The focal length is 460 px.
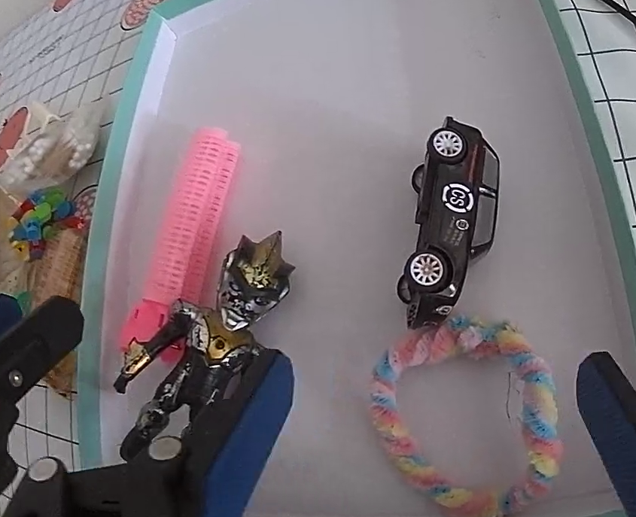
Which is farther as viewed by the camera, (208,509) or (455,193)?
(455,193)

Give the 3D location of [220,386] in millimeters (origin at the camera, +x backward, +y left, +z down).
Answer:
(-167, 38, 47)

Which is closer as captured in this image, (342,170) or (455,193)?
(455,193)

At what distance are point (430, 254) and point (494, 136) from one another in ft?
0.230

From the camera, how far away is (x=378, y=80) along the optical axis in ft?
0.668

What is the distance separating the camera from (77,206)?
10.93 inches

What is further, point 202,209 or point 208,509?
point 202,209

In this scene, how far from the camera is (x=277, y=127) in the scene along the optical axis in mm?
220

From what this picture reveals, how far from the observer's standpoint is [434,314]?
0.142 metres

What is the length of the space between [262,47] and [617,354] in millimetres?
233

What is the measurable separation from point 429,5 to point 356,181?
0.344ft

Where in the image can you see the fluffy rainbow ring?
(467, 415)

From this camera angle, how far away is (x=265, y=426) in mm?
97

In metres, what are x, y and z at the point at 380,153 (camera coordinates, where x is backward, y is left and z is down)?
(-0.192, -0.026, -0.045)

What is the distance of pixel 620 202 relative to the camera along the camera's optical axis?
0.398 feet

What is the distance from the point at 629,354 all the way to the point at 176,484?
0.136m

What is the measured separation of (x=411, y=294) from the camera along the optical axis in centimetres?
14.5

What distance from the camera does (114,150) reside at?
0.231 metres
